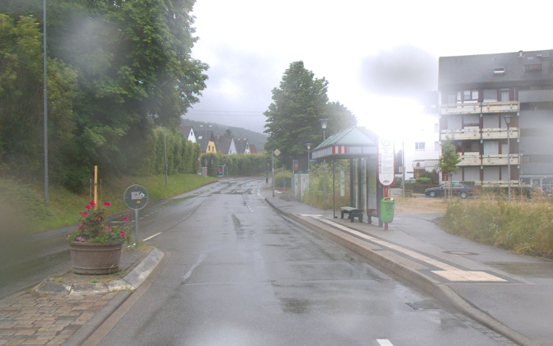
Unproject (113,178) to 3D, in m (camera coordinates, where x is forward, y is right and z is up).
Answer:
(34.71, -9.51, -0.29)

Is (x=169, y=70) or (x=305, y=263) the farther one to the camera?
(x=169, y=70)

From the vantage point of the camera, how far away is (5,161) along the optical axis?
80.7 ft

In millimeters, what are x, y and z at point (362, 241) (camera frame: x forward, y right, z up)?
(13672, 2034, -1528)

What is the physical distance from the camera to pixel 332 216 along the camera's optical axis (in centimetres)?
2323

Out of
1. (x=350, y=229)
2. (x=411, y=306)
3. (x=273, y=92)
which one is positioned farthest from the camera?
(x=273, y=92)

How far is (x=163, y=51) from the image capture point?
32.1 m

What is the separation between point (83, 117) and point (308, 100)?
39499 millimetres

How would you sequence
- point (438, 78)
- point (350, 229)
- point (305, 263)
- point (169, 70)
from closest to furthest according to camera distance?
point (305, 263) → point (350, 229) → point (169, 70) → point (438, 78)

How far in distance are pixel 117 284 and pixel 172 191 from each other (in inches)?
1765

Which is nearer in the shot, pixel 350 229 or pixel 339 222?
pixel 350 229

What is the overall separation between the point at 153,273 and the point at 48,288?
2.14m

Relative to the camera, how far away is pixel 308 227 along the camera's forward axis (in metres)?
19.0

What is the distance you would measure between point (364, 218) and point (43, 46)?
14.7 meters

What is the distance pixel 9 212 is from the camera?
18618 mm

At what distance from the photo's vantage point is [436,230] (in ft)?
58.3

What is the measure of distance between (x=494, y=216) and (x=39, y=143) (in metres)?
19.6

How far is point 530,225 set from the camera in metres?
13.2

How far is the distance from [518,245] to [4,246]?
12636 millimetres

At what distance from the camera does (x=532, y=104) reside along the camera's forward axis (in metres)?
62.3

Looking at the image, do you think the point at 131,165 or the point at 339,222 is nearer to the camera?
the point at 339,222

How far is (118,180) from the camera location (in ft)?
138

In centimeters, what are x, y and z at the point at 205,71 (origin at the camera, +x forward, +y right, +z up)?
(3816, -459, 624)
